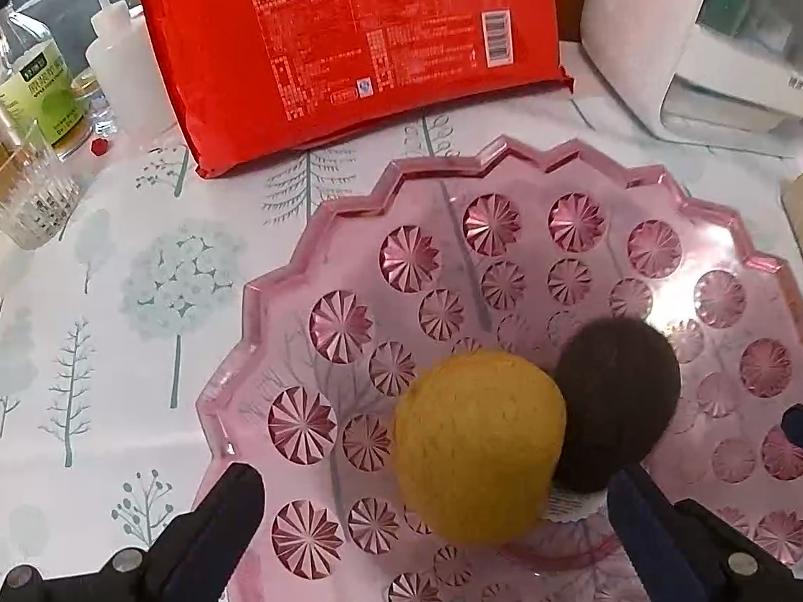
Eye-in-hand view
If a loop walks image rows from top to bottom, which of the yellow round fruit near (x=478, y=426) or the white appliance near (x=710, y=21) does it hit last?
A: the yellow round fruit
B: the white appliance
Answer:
A: the yellow round fruit
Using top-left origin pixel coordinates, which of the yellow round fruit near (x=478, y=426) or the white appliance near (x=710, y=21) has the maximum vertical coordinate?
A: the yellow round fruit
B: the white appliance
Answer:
A: the yellow round fruit
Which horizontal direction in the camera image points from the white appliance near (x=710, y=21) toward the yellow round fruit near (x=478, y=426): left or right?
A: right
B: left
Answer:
B: left
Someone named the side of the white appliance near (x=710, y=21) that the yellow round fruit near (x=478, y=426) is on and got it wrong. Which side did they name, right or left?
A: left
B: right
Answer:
B: right
